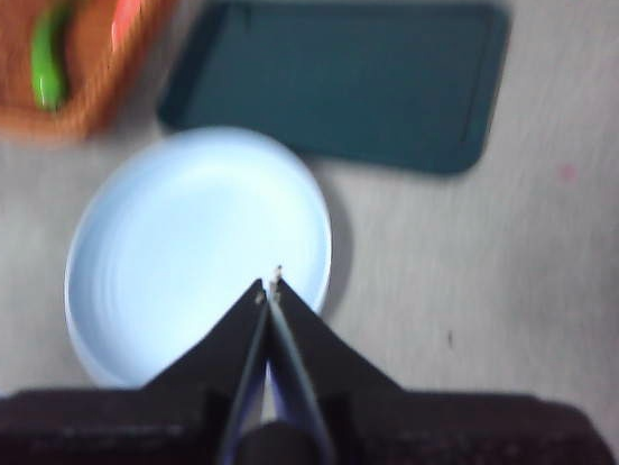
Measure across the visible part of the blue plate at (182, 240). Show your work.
True size ≈ 20.7 cm
Edges: (64, 297), (322, 194)
Apparent size = √((322 − 64)² + (297 − 194)²) = 278 px
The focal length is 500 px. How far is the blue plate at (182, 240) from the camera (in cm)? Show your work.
Depth = focal length × true size / apparent size = 500 × 20.7 / 278 = 37.2 cm
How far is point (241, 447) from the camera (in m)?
0.075
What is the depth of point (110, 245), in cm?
41.0
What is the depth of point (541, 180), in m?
0.333
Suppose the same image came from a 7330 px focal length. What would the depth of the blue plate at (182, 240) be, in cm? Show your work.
Depth = focal length × true size / apparent size = 7330 × 20.7 / 278 = 545.8 cm
